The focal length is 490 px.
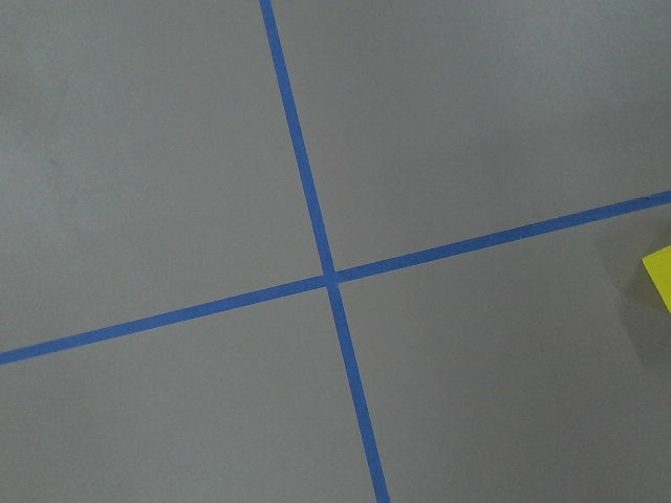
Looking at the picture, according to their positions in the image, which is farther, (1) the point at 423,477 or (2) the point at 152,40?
(2) the point at 152,40

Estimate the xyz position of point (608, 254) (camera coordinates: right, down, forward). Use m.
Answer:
(0.219, 0.000, 0.390)

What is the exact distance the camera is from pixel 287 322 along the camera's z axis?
1.303ft

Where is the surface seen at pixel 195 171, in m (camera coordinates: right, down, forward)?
(-0.118, -0.070, 0.412)

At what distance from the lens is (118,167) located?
1.364 ft

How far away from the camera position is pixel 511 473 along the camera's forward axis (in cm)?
37.8

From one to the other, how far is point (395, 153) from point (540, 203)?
0.125 meters

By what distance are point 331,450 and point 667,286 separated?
28.6cm

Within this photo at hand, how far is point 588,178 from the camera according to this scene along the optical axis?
397 millimetres

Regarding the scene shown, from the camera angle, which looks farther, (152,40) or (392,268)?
(152,40)

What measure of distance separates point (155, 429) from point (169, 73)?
0.983 ft

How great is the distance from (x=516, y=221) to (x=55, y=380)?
0.401 meters

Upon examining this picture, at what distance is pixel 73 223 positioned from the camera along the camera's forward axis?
0.413m

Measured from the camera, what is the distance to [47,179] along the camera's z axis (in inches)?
16.45

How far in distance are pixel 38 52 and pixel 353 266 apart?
33.9 cm

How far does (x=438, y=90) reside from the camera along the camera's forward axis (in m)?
0.409

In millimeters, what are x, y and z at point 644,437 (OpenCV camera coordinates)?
(240, 143, 376)

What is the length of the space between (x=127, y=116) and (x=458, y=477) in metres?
0.404

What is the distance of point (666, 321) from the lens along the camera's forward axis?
0.383m

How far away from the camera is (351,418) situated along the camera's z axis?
0.388 m
